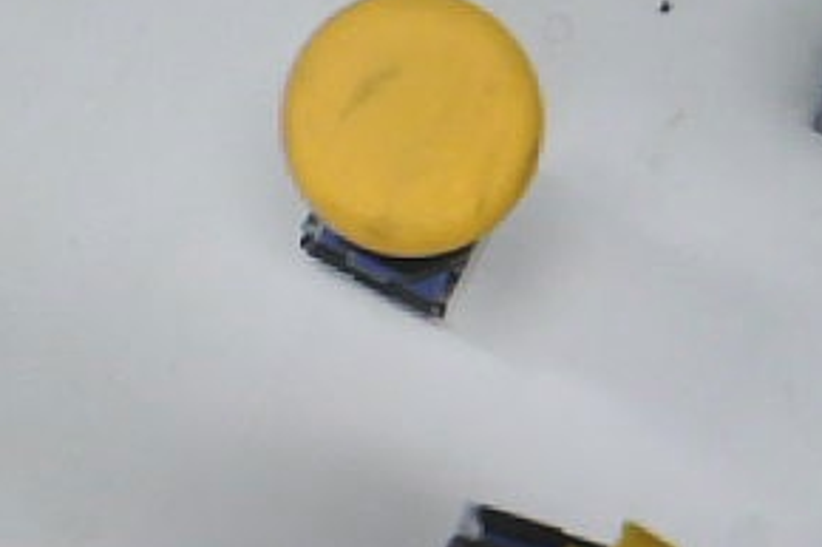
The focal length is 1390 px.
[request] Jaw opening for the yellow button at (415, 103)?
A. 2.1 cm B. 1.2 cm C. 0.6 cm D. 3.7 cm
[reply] D
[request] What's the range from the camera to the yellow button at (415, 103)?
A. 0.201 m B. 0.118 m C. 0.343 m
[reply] A
